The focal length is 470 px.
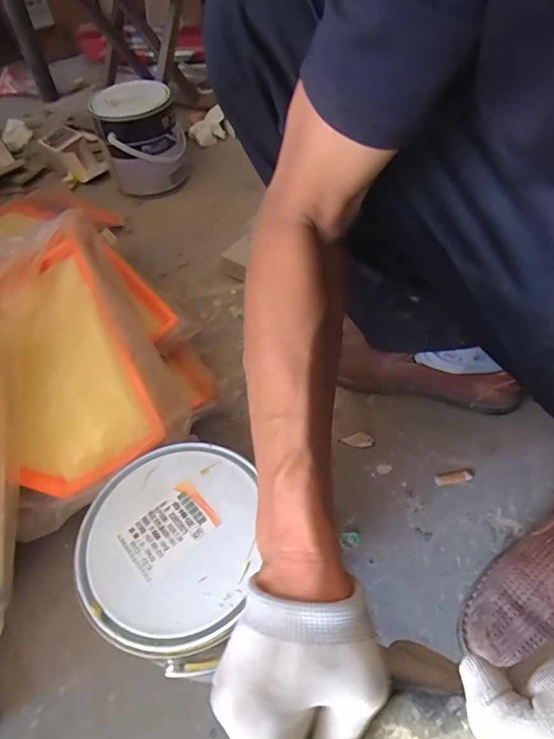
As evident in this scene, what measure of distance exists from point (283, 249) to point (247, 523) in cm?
20.6

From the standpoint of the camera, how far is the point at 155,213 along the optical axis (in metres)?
0.94

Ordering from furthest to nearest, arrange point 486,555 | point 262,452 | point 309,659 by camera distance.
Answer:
point 486,555 → point 262,452 → point 309,659

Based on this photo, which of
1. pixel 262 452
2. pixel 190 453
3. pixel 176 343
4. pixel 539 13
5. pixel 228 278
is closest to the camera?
pixel 539 13

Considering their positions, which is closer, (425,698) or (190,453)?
(425,698)

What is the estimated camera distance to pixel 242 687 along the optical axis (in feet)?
0.79

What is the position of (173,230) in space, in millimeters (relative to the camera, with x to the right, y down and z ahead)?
(-196, -262, 883)

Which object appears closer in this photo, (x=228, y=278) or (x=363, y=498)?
(x=363, y=498)

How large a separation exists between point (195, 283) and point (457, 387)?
43.7cm

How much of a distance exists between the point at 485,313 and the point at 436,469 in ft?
0.69

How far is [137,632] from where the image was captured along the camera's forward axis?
1.035 ft

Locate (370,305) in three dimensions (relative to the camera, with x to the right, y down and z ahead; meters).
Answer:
(0.102, -0.070, 0.509)

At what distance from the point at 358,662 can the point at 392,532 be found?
274mm

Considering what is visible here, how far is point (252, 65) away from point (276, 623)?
365 mm

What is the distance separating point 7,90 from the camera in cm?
131.5

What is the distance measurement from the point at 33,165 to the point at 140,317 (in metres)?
0.68

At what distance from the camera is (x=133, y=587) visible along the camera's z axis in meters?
0.33

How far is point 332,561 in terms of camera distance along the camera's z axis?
0.27m

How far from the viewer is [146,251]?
2.788ft

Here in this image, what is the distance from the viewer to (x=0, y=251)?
52.0 centimetres

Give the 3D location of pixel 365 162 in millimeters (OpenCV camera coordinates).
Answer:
(54, -128, 288)

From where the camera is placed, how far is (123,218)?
0.90m

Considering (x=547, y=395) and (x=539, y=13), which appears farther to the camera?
(x=547, y=395)
